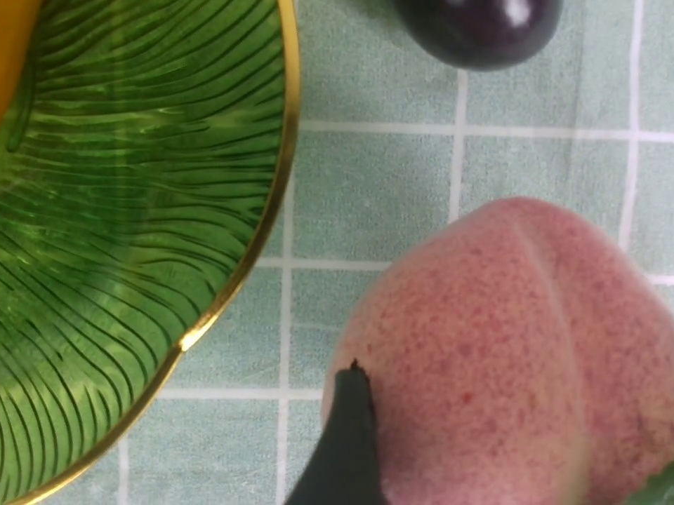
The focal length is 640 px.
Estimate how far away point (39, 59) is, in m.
0.18
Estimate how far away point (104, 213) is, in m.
0.18
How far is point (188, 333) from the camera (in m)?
0.15
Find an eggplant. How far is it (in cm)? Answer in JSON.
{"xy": [480, 34], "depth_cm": 15.1}
